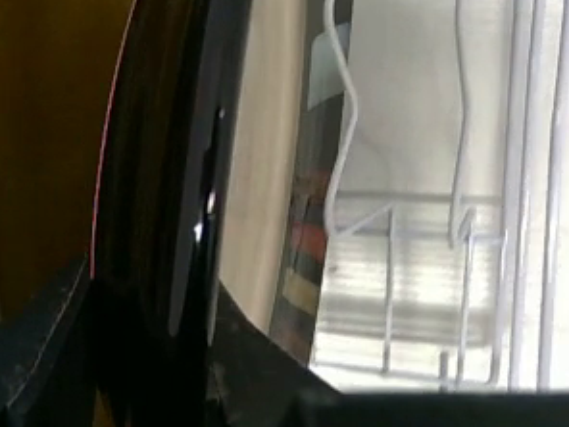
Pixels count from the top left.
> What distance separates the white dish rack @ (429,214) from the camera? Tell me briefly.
The white dish rack @ (429,214) sits about 327 mm away.
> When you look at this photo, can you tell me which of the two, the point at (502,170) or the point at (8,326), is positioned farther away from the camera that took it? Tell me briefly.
The point at (502,170) is the more distant one.
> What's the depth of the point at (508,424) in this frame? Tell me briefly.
That's 35 mm.
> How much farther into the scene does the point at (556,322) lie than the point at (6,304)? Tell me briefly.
192 mm.
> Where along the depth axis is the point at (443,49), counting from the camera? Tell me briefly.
Maybe 309 mm.
